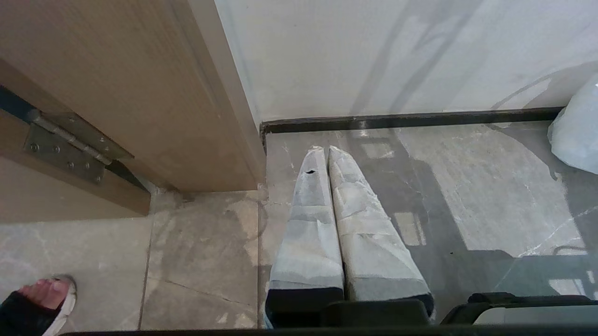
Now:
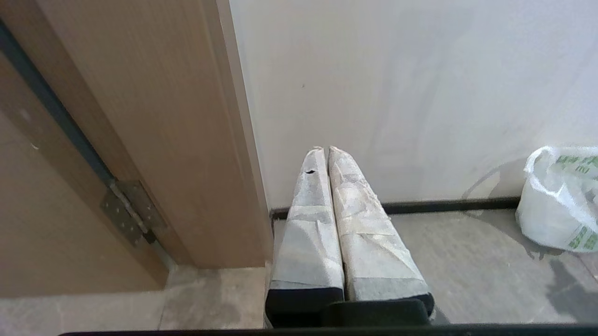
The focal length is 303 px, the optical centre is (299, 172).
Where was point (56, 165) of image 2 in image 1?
out of view
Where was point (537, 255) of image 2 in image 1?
[561, 176]
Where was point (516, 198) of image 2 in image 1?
[557, 108]
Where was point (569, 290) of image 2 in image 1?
[586, 215]
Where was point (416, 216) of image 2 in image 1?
[432, 128]
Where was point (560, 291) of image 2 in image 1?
[576, 216]
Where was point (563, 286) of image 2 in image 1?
[581, 211]
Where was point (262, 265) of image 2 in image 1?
[254, 188]
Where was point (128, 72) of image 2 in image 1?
out of view
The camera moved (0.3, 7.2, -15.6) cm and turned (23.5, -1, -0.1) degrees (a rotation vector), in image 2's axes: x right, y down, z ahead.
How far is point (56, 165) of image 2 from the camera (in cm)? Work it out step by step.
In image 1: out of view, so can't triangulate
Depth by eye ≈ 45.1 cm
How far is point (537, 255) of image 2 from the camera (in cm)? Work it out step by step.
In image 1: (561, 176)
Lens distortion: small
Corrected for the turn = (561, 176) rotated by (-23.5, 1, 0.1) degrees = (597, 310)
Shift in x = 597 - 537 = 60 px
Pixels from centre = 597 - 299 = 298 px
Depth = (focal length * move right - pixels from centre * move ahead) / shift = (303 * 0.3 - 298 * (-15.6)) / 60 = (90.9 - (-4648.8)) / 60 = 4739.7 / 60 = 79.0 cm
